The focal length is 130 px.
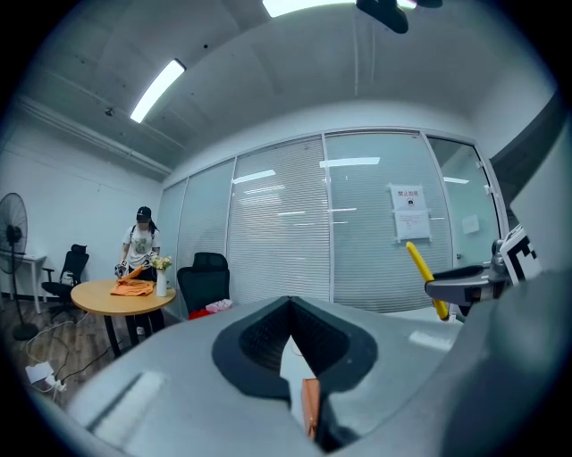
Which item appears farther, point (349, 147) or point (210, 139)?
point (210, 139)

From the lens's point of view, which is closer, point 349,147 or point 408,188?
point 408,188

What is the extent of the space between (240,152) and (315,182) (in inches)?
41.87

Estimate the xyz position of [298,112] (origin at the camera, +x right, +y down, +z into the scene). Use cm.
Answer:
(11.7, -144.0, 133.5)

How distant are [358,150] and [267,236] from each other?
1.177 meters

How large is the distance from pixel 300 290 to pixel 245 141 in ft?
6.045

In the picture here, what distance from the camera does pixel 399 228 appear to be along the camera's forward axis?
34.52 inches

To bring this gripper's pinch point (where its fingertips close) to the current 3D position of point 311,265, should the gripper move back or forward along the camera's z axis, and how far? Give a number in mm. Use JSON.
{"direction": "forward", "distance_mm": 944}

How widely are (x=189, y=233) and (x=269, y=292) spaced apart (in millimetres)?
1375

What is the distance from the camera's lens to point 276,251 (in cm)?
116.6

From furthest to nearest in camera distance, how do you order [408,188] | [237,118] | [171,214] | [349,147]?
[171,214] → [237,118] → [349,147] → [408,188]

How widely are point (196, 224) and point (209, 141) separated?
4.695 ft

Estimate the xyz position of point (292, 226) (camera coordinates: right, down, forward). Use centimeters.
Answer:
(3.7, -3.7, 115.5)

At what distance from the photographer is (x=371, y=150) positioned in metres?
1.026

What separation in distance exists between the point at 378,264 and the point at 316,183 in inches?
33.17

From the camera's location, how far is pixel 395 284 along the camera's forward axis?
83.6 centimetres

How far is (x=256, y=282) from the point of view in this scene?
1185 millimetres

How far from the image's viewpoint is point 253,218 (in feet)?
4.256

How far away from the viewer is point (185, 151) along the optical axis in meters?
2.085

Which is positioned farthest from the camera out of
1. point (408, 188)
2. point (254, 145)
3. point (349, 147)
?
point (254, 145)

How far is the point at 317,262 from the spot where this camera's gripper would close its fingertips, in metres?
0.980

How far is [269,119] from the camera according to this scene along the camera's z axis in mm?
1459

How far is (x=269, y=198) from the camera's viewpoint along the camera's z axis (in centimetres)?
127.2

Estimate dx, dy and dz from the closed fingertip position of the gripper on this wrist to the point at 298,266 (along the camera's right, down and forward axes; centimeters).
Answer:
(7.1, 24.3, 97.7)

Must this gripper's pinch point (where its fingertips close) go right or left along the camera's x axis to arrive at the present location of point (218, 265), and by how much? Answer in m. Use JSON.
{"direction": "left", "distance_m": 0.642}

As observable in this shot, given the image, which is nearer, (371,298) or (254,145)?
(371,298)

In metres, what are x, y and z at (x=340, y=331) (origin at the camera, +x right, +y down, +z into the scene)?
(0.029, 0.056, 0.062)
